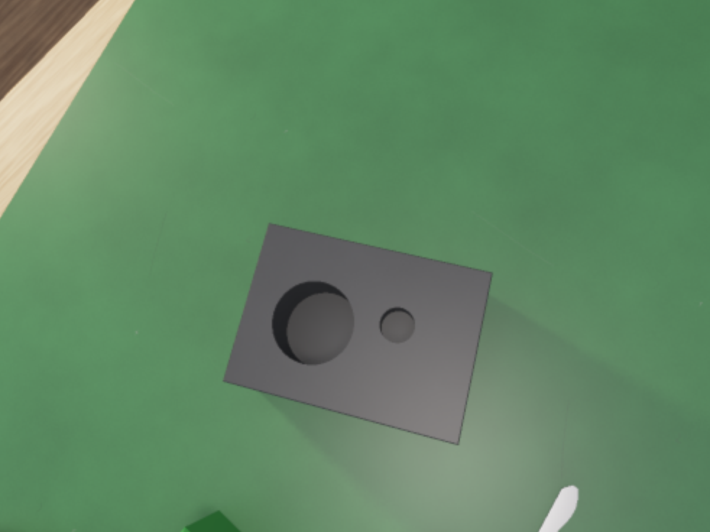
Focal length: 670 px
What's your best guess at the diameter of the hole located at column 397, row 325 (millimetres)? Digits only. 12
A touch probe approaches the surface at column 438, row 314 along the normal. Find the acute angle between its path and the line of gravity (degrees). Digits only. 0
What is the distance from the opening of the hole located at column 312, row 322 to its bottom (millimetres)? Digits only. 27
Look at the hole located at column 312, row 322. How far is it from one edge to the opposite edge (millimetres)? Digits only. 30
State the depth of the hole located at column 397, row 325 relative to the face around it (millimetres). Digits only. 11
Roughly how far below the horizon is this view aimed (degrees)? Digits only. 77
